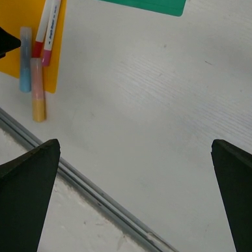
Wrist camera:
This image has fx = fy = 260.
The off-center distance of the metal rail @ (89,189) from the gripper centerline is 8.4 cm left.
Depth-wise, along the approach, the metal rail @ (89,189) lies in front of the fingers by 11.3 cm.
